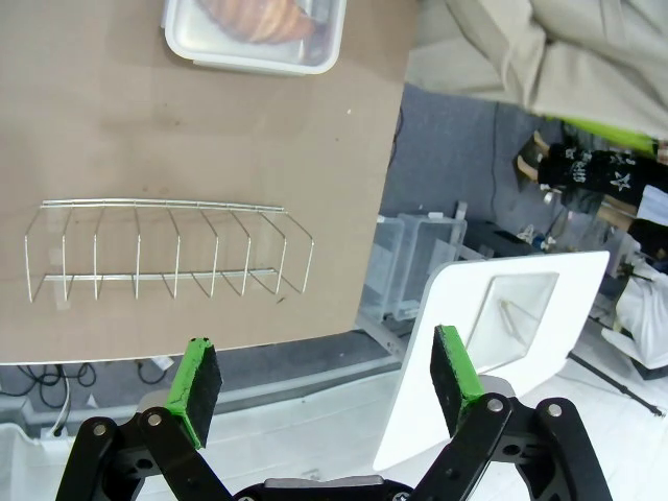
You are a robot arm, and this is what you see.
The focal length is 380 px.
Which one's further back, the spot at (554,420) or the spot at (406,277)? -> spot at (406,277)
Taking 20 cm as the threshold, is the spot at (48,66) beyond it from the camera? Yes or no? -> Yes
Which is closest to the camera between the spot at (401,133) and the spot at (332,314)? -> spot at (332,314)
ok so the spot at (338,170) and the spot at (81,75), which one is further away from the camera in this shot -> spot at (338,170)
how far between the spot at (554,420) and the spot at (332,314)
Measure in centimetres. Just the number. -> 52.5
